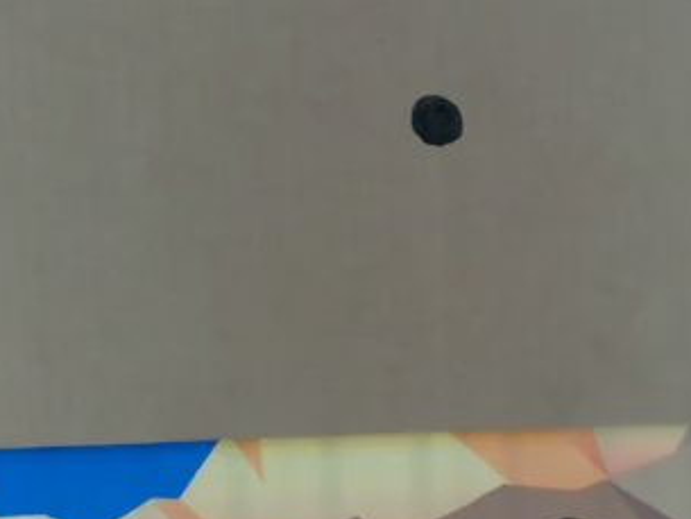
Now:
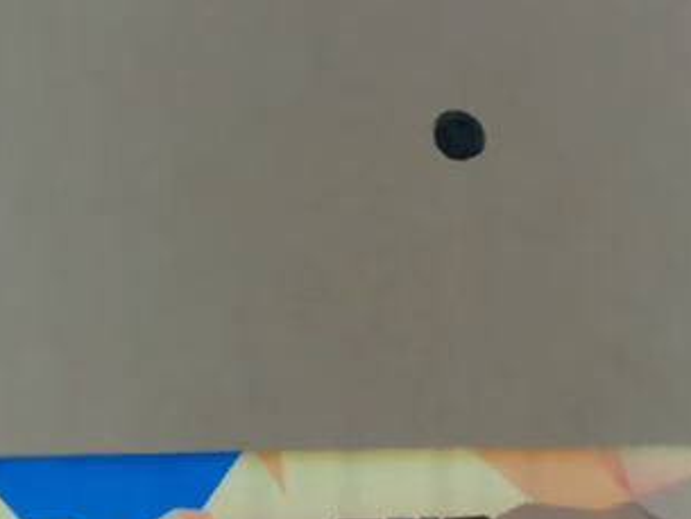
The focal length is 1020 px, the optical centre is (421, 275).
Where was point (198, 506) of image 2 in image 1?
[175, 496]
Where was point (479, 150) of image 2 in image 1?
[457, 135]
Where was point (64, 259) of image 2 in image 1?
[32, 248]
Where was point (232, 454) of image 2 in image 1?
[208, 443]
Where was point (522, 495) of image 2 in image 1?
[500, 477]
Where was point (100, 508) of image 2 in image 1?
[75, 500]
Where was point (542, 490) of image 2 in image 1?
[519, 472]
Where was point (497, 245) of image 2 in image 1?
[475, 231]
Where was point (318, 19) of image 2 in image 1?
[291, 0]
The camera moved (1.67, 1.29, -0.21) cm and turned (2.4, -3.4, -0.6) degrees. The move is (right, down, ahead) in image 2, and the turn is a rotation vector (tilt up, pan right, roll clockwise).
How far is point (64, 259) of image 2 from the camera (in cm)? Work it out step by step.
Match in image 1: (32, 248)
Lens distortion: small
Corrected for the turn = (32, 248) rotated by (-2.4, 3.4, 0.6) degrees = (100, 287)
Parallax in x = 100 - 64 = 36 px
Pixels from centre = 100 - 421 = -321 px
Depth = (focal length · move right - pixels from centre · move ahead) / parallax = (1020 · 1.67 - (-321) · (-0.21)) / 36 = (1703.4 - 67.41) / 36 = 1635.99 / 36 = 45.4 cm
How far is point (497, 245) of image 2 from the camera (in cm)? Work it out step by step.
Match in image 1: (475, 231)
Lens distortion: small
Corrected for the turn = (475, 231) rotated by (-2.4, 3.4, 0.6) degrees = (536, 275)
Parallax in x = 536 - 497 = 39 px
Pixels from centre = 536 - 421 = 115 px
Depth = (focal length · move right - pixels from centre · move ahead) / parallax = (1020 · 1.67 - 115 · (-0.21)) / 39 = (1703.4 - (-24.15)) / 39 = 1727.55 / 39 = 44.3 cm
